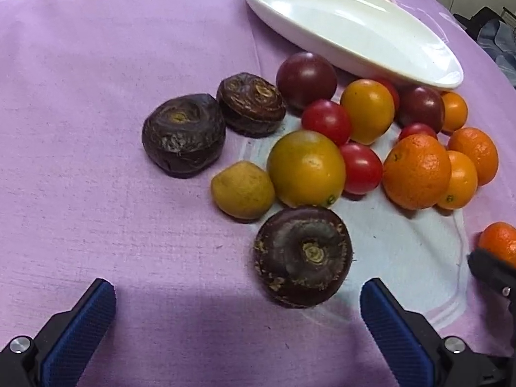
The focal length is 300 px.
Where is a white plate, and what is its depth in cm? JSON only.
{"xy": [332, 17], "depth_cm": 28.2}
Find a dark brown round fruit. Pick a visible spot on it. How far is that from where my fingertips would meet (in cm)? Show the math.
Where the fingertips would meet: at (236, 277), depth ≈ 13.1 cm
Dark brown round fruit: at (302, 246), depth ≈ 11.6 cm
Ahead = object depth - fingertip depth = 11.6 - 13.1 = -1.5 cm
Right of the fingertips ≈ 2.6 cm
Down from the fingertips ≈ -1.6 cm
Distance = sqrt(ahead^2 + right^2 + down^2) = sqrt((-1.5)^2 + 2.6^2 + (-1.6)^2) = 3.4 cm
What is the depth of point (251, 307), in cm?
12.1
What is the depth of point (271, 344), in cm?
11.4
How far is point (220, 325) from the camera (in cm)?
11.5
